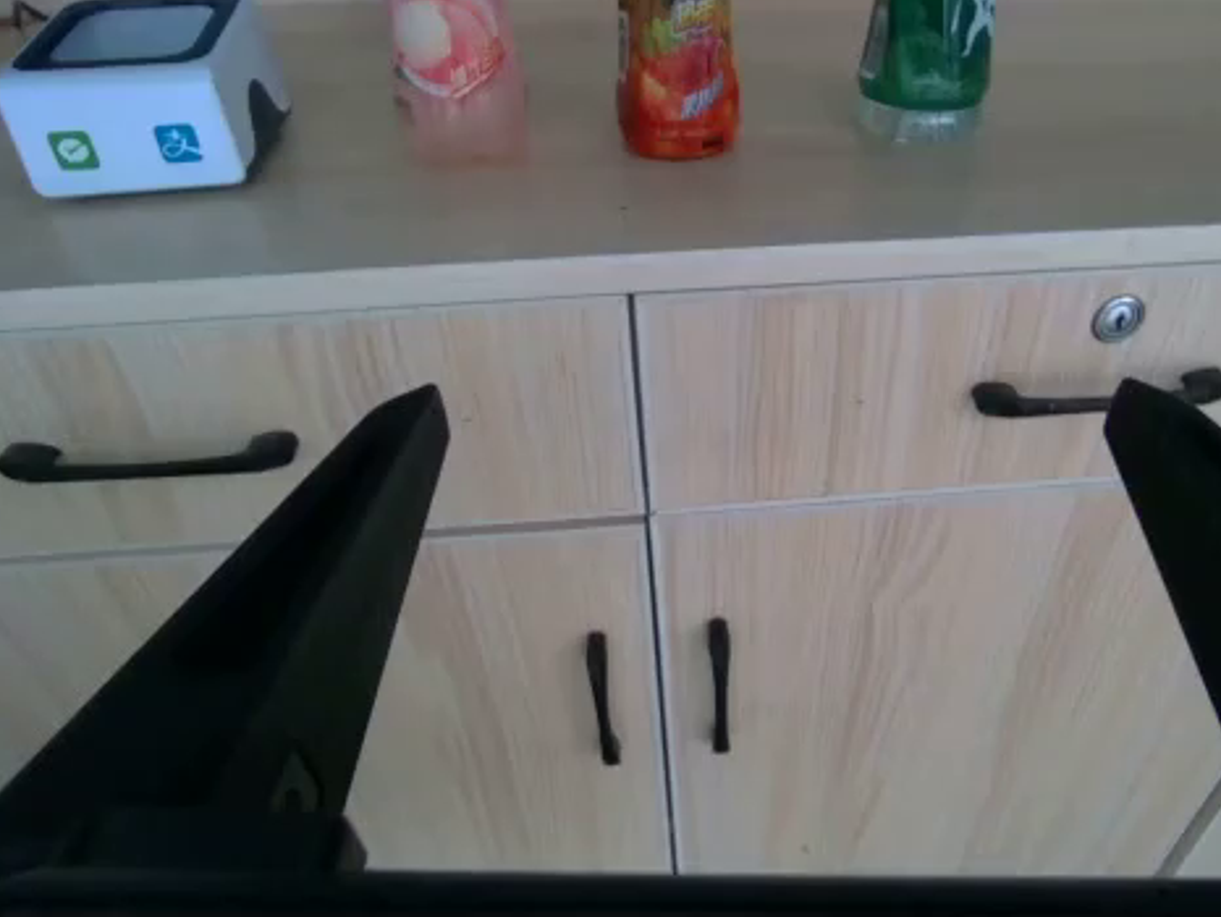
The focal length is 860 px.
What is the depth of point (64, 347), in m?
0.338
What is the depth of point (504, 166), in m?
0.421
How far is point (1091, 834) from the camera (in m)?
0.750
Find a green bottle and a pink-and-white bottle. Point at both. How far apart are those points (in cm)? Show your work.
Green bottle: at (923, 74), depth ≈ 42.1 cm
Pink-and-white bottle: at (451, 40), depth ≈ 38.8 cm
Offset in the image plane ≈ 22.3 cm
Depth offset = 42.1 − 38.8 = 3.3 cm
Total distance = √(offset in the image plane² + depth offset²) = √(22.3² + 3.3²) = 22.5 cm
